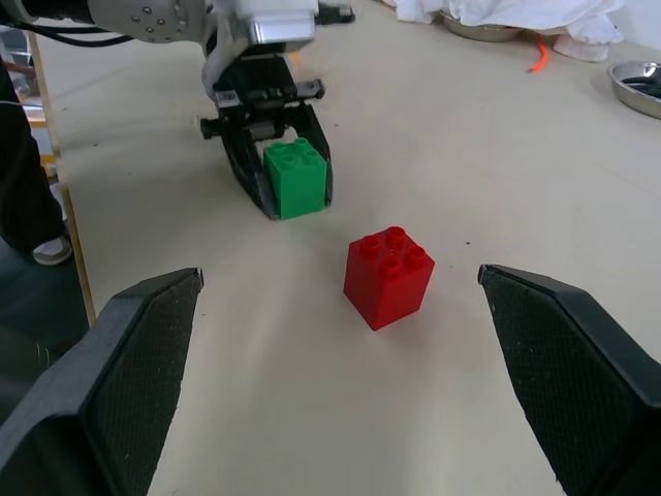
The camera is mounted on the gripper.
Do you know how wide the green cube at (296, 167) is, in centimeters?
About 3.4 cm across.

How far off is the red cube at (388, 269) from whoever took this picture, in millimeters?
179 mm or so.

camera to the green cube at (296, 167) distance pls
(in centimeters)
24.3 cm.

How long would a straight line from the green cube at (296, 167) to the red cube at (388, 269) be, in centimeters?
Around 9.6 cm, point to point.

